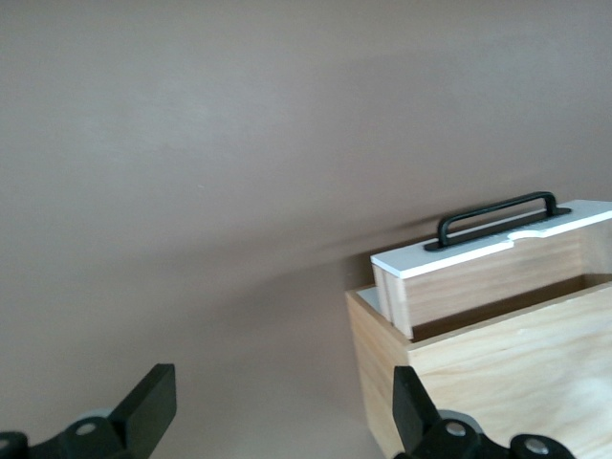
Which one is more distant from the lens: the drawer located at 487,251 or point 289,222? point 289,222
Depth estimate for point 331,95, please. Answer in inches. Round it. approx. 21 in
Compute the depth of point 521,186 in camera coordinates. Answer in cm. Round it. approx. 63 cm
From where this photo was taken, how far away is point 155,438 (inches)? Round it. approx. 5 in
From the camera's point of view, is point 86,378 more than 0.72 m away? no
